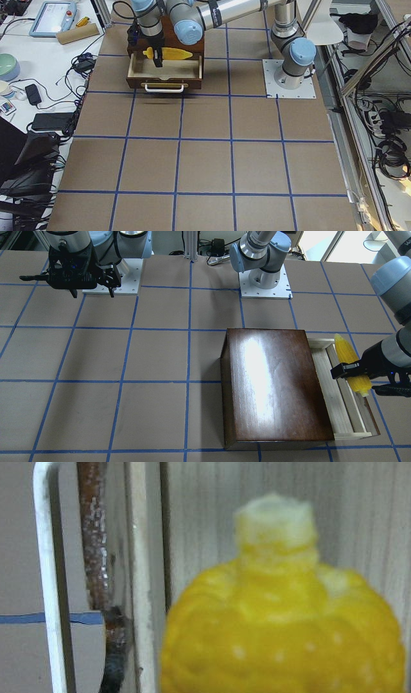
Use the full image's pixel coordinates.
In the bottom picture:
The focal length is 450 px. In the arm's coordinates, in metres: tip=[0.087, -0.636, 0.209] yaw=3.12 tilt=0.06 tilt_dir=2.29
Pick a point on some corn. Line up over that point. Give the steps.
Corn: pixel (282, 649)
Spot straight below the gripper: (244, 593)
Offset right in the picture ~ -0.002 m
Offset up in the picture ~ 0.038 m (as if seen from straight overhead; perspective puts the point's pixel below the landing spot)
Picture right, in the arm's axes = (cos(yaw), sin(yaw)) = (cos(3.12), sin(3.12)) = (-1.000, 0.022)
Picture up, in the arm's axes = (-sin(yaw), cos(yaw)) = (-0.022, -1.000)
Move = offset right * picture right + offset up * picture up = -0.002 * (-1.000, 0.022) + 0.038 * (-0.022, -1.000) = (0.001, -0.038) m
Target = tip + move = (0.087, -0.636) + (0.001, -0.038) = (0.088, -0.674) m
Length of the move = sqrt(0.001**2 + (-0.038)**2) = 0.038 m
Already lined up (within 0.02 m)? 0.038 >= 0.02, so no
